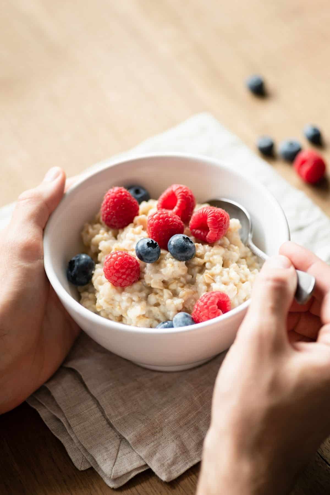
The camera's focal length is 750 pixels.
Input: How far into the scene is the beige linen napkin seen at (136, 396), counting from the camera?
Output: 41.7 cm
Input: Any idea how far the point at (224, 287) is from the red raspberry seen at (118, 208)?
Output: 8.0 cm
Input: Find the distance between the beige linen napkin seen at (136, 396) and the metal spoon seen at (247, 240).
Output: 10.8 cm
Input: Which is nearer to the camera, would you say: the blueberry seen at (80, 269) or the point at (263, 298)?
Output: The point at (263, 298)
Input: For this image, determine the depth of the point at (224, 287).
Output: 39.0 cm
